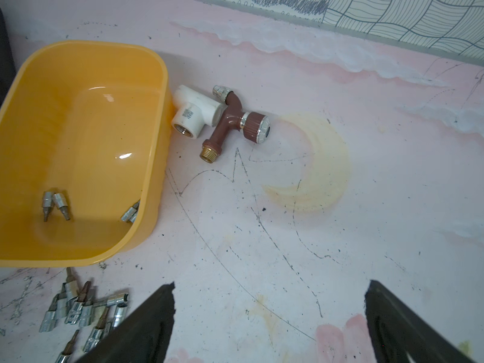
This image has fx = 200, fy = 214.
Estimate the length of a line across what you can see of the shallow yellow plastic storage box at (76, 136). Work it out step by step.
Actual span ~ 25.0 cm
Edge pixels: (75, 265), (78, 40)
Span in the image = sqrt((78 - 75)**2 + (265 - 40)**2) = 225 px
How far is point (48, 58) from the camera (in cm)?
24.9
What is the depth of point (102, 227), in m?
0.25
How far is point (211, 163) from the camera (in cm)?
28.3
